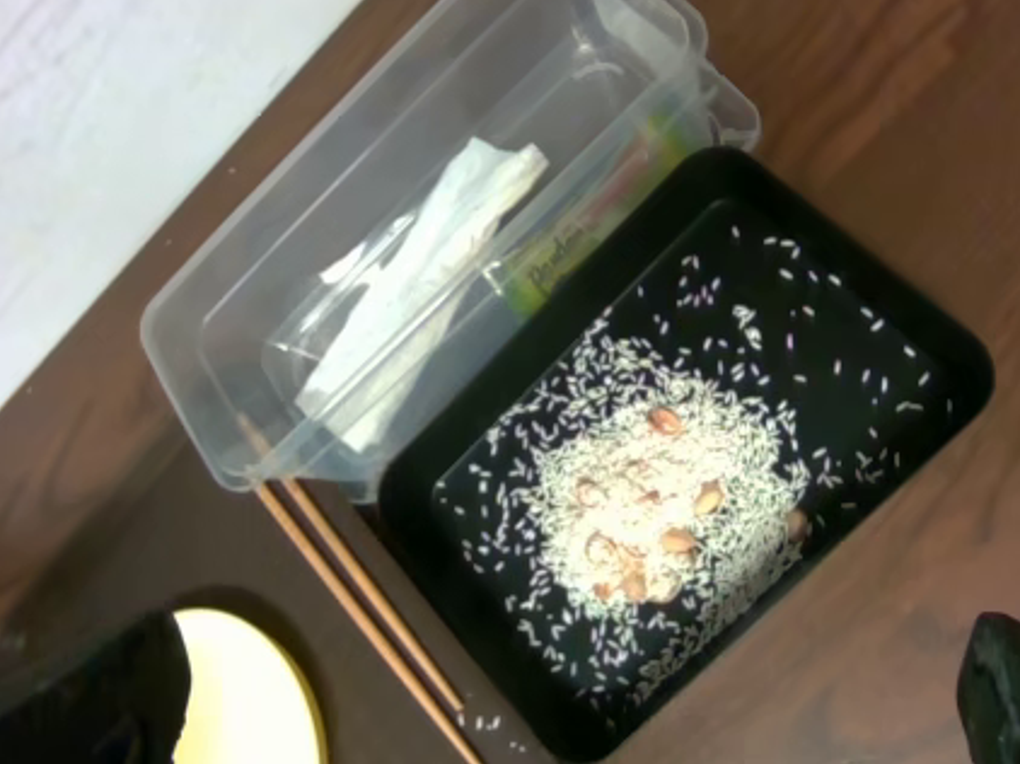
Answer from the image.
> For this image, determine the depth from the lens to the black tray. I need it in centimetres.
38.6cm
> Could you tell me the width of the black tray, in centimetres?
19.0cm
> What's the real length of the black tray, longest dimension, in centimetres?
28.7cm
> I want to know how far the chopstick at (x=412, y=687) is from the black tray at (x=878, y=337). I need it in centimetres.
31.0cm
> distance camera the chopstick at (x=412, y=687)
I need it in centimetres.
43.4cm
